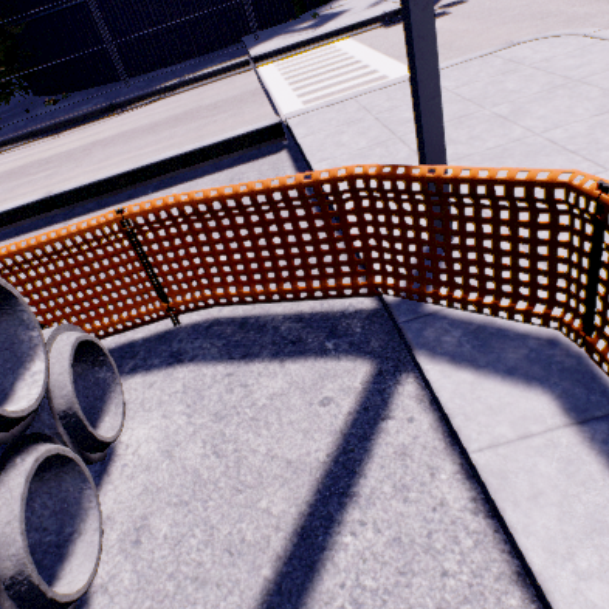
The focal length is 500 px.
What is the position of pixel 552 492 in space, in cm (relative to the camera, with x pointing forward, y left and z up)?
(258, -125, -95)

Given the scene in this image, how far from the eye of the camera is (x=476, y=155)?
5.85 metres

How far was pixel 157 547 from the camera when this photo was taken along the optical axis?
9.81 feet

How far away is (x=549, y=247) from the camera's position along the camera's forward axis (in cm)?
315

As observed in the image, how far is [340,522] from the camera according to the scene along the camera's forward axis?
9.37ft

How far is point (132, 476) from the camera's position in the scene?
3472 millimetres

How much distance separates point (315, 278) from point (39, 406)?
2333mm

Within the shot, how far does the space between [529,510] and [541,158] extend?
4.10m

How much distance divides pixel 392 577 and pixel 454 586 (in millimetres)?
299

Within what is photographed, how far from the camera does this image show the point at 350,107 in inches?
336

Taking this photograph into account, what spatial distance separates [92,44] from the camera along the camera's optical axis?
62.8ft

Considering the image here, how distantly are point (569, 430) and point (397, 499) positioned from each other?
3.37 ft

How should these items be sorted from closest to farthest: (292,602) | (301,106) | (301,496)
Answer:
(292,602) < (301,496) < (301,106)

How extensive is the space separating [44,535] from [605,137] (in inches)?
248

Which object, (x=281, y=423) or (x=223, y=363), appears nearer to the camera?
(x=281, y=423)

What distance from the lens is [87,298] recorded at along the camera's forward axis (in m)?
4.54

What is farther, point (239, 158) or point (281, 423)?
point (239, 158)

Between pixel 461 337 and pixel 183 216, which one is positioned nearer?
pixel 461 337

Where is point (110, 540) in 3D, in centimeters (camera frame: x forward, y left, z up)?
(311, 124, -150)

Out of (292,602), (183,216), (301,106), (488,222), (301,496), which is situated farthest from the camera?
(301,106)

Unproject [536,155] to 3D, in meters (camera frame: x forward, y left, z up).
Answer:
(5.48, -2.49, 1.61)

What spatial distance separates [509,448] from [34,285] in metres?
4.04

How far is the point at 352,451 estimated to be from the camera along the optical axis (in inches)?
127
